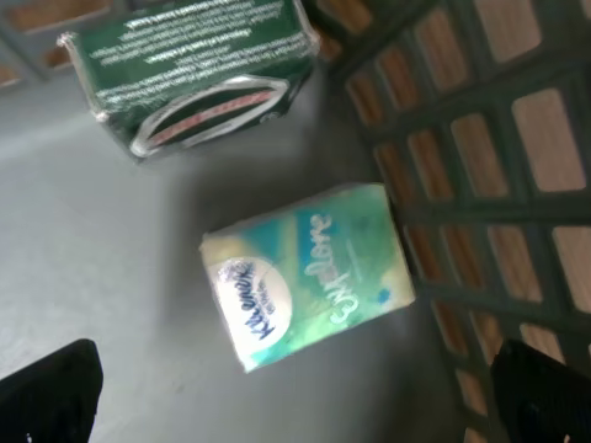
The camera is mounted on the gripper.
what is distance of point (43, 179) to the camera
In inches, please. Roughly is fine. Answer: Point (43, 179) sits about 6 in away.
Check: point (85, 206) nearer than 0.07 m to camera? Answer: no
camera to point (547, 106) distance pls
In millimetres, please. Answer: It's 99 mm away.
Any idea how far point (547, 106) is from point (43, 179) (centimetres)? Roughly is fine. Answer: Looks like 17 cm.
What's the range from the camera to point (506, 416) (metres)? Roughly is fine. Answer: It's about 0.09 m away.
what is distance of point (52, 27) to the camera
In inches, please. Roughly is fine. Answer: Roughly 4 in from the viewpoint.
